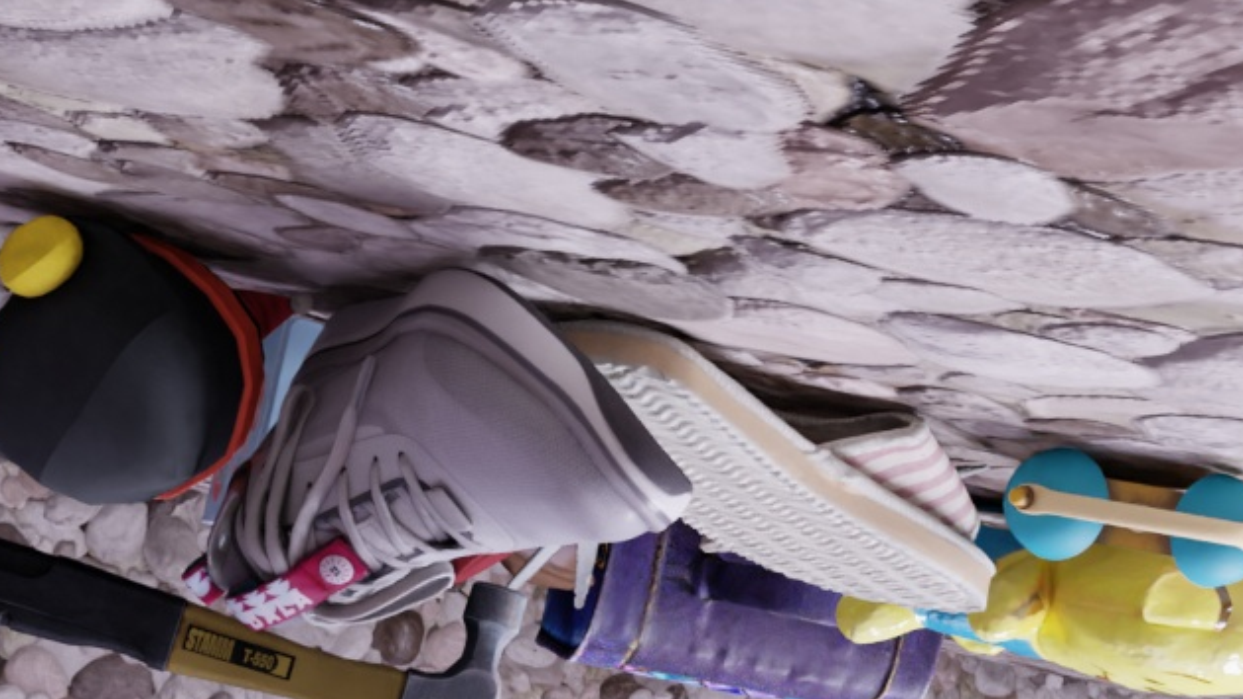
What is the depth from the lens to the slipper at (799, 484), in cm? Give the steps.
Edges: (558, 326), (984, 606)
Actual size across the view ≈ 20.2 cm
Size in the image = √((984 − 558)² + (606 − 326)²) = 510 px
Focal length ≈ 1810 px
Depth = focal length × actual size ÷ size in the image = 1810 × 20.2 ÷ 510 = 71.7 cm
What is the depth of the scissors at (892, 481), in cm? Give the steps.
Edges: (703, 538), (1009, 536)
Actual size across the view ≈ 14.8 cm
Size in the image = √((1009 − 703)² + (538 − 536)²) = 306 px
Depth = focal length × actual size ÷ size in the image = 1810 × 14.8 ÷ 306 = 87.5 cm
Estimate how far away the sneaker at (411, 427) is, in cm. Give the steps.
Edges: (188, 588), (656, 440)
Actual size across the view ≈ 16.9 cm
Size in the image = √((656 − 188)² + (588 − 440)²) = 491 px
Depth = focal length × actual size ÷ size in the image = 1810 × 16.9 ÷ 491 = 62.3 cm
